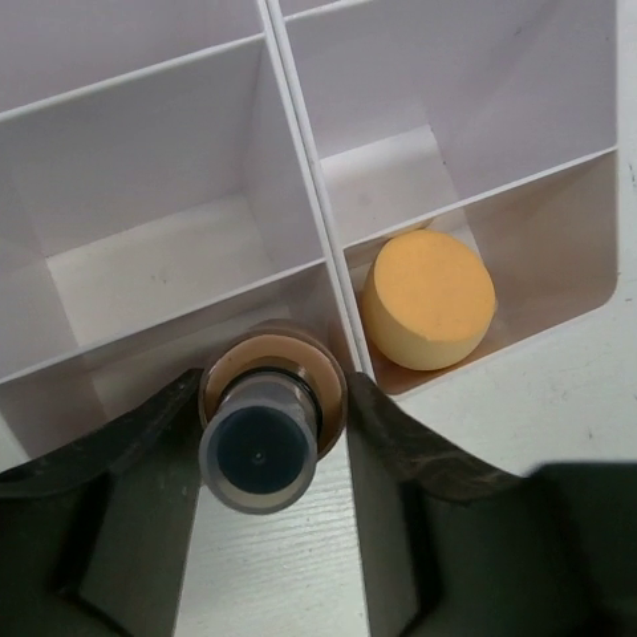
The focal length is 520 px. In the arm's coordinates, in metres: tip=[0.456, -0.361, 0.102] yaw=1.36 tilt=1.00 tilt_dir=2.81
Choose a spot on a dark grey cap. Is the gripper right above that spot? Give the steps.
Dark grey cap: at (260, 445)
Spot straight below the gripper: (275, 382)
Error right in the image ≈ -0.008 m
Error up in the image ≈ -0.013 m
Image right, in the arm's axes = (cos(yaw), sin(yaw)) = (cos(1.36), sin(1.36)) = (0.209, 0.978)
Image up, in the arm's axes = (-sin(yaw), cos(yaw)) = (-0.978, 0.209)
Move = error right × image right + error up × image up = -0.008 × (0.209, 0.978) + (-0.013) × (-0.978, 0.209) = (0.011, -0.011) m
Target = tip + move = (0.456, -0.361) + (0.011, -0.011) = (0.467, -0.372) m
Length of the move = √(0.011² + (-0.011)²) = 0.016 m
Lined up (within 0.02 m)? 0.016 < 0.02, so yes
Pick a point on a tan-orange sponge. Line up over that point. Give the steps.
Tan-orange sponge: at (426, 299)
Spot straight below the gripper: (275, 382)
Error right in the image ≈ 0.044 m
Error up in the image ≈ 0.024 m
Image right, in the arm's axes = (cos(yaw), sin(yaw)) = (cos(1.36), sin(1.36)) = (0.209, 0.978)
Image up, in the arm's axes = (-sin(yaw), cos(yaw)) = (-0.978, 0.209)
Move = error right × image right + error up × image up = 0.044 × (0.209, 0.978) + 0.024 × (-0.978, 0.209) = (-0.014, 0.048) m
Target = tip + move = (0.456, -0.361) + (-0.014, 0.048) = (0.442, -0.313) m
Length of the move = √((-0.014)² + 0.048²) = 0.050 m
Lined up to begin with (within 0.02 m)? 0.050 ≥ 0.02, so no
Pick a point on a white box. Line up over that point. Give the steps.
White box: at (304, 174)
Spot straight below the gripper: (275, 382)
Error right in the image ≈ 0.004 m
Error up in the image ≈ 0.051 m
Image right, in the arm's axes = (cos(yaw), sin(yaw)) = (cos(1.36), sin(1.36)) = (0.209, 0.978)
Image up, in the arm's axes = (-sin(yaw), cos(yaw)) = (-0.978, 0.209)
Move = error right × image right + error up × image up = 0.004 × (0.209, 0.978) + 0.051 × (-0.978, 0.209) = (-0.049, 0.015) m
Target = tip + move = (0.456, -0.361) + (-0.049, 0.015) = (0.407, -0.346) m
Length of the move = √((-0.049)² + 0.015²) = 0.051 m
Lined up to begin with (within 0.02 m)? 0.051 ≥ 0.02, so no
